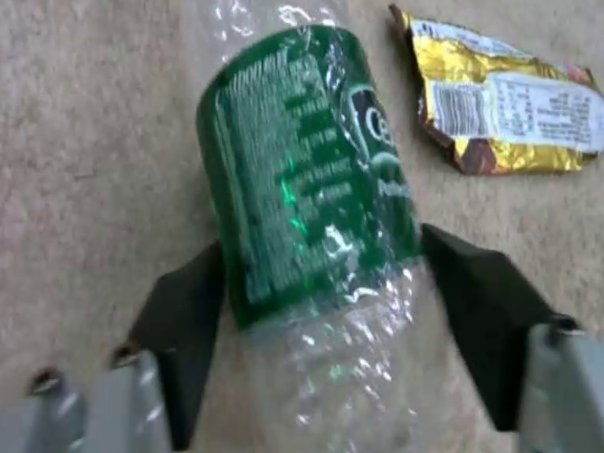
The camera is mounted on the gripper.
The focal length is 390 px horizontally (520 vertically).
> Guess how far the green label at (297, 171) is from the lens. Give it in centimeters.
~9.6 cm
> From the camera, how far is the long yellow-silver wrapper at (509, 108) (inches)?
~9.0 in
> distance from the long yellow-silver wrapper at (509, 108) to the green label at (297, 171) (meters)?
~0.185 m
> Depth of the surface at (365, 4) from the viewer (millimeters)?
~211 mm
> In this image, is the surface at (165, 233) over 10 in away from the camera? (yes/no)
No
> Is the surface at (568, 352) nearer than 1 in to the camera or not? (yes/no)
No
